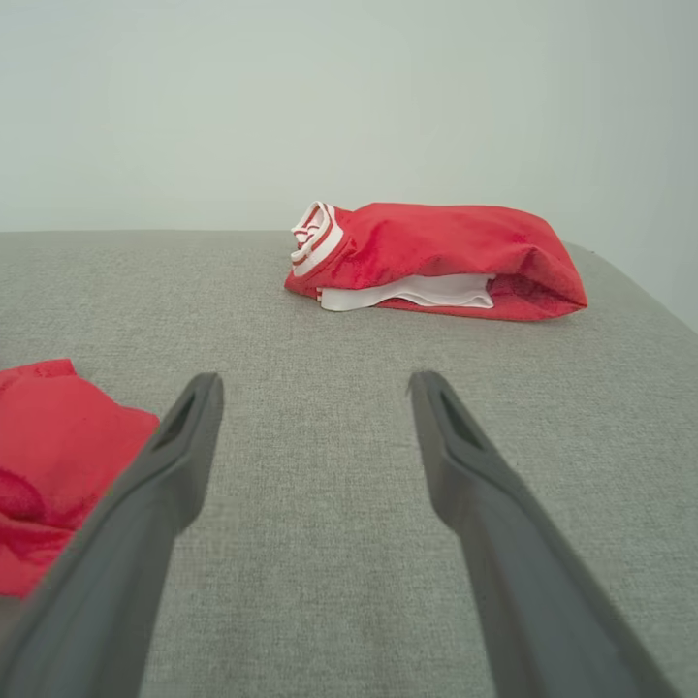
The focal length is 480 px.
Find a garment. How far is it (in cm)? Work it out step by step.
Location: (379, 245)
Opposite edges: (297, 250), (574, 267)
Apparent span = sqrt((574 - 297)**2 + (267 - 250)**2) = 278 px
Real span ~ 18.5 cm
Depth = focal length * real span / apparent span = 480 * 18.5 / 278 = 31.9 cm
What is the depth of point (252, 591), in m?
0.19
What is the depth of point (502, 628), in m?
0.06
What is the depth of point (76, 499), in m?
0.18
